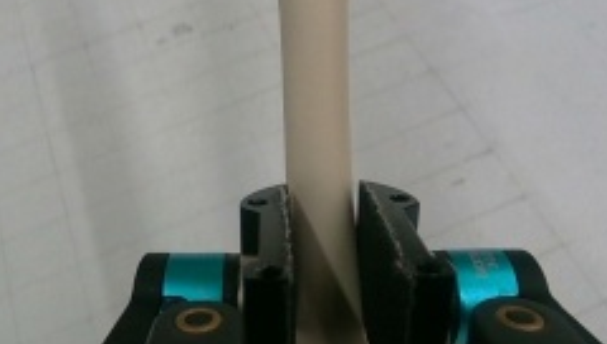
nearer of pixel (180, 122) and pixel (408, 304): Pixel (408, 304).
distance from pixel (491, 107) to pixel (466, 178): 1.2 inches.
depth at pixel (330, 190): 3.6 inches.
straight-line distance pixel (180, 122) to pixel (565, 304): 5.5 inches.
Euclidean pixel (8, 94)–pixel (408, 304): 8.0 inches.
